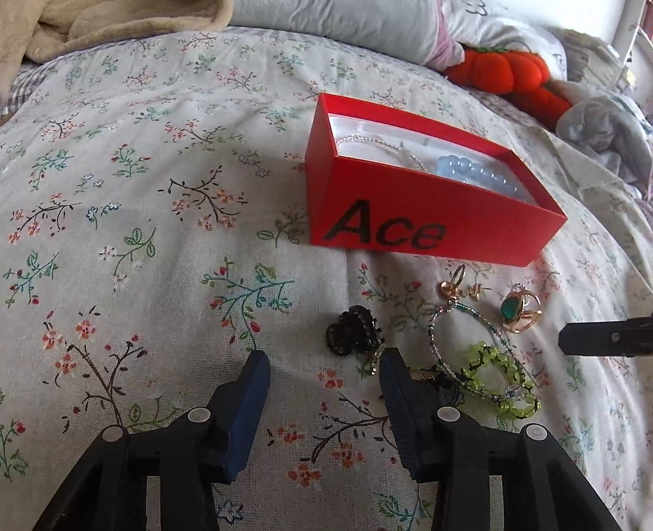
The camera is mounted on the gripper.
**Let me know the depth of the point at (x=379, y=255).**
7.1 in

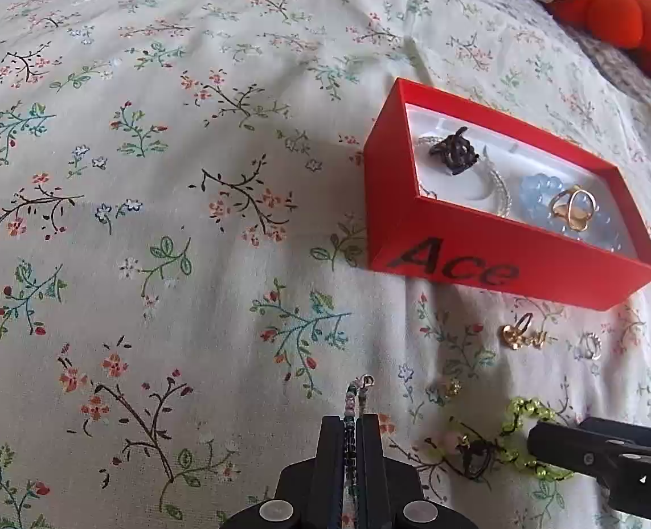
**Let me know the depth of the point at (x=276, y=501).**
3.0 in

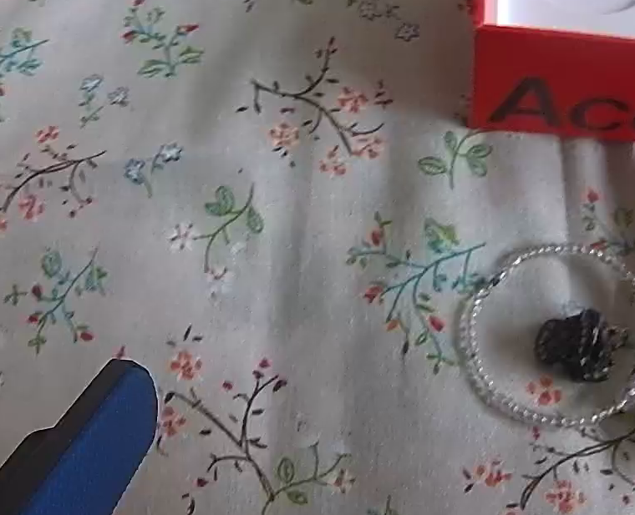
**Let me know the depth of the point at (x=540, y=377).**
7.2 in

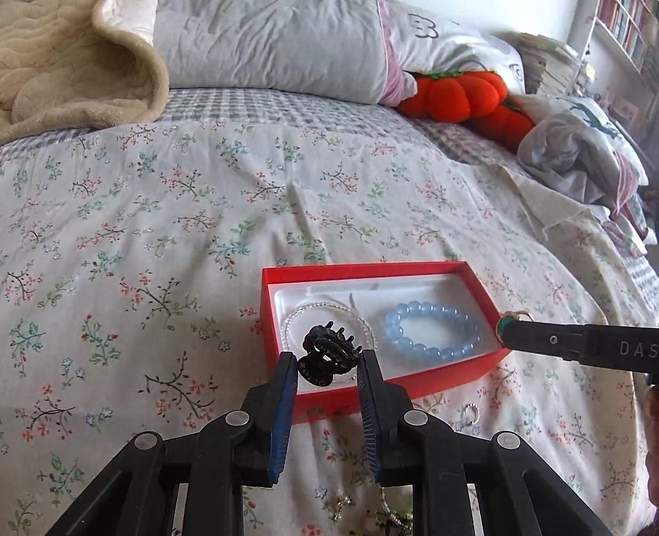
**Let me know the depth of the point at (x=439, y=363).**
7.6 in

